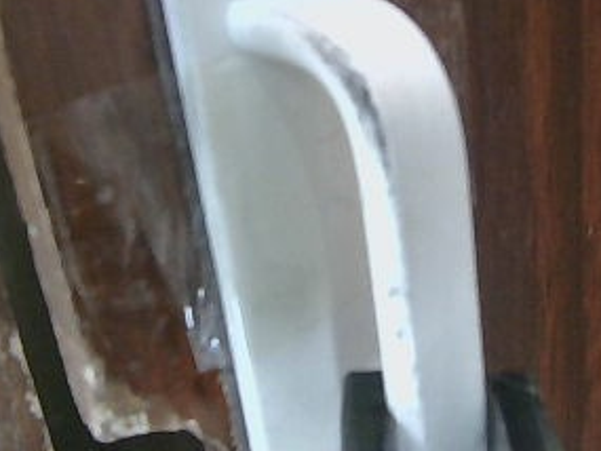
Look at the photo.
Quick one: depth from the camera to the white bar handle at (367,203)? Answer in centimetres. About 12.4 cm.
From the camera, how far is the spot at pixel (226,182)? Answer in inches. About 5.6 in.
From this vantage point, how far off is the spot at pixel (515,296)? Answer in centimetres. About 24.7 cm.
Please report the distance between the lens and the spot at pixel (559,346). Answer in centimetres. About 26.4 cm.
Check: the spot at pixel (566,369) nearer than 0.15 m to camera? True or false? False.
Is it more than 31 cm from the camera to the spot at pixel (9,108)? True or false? False.
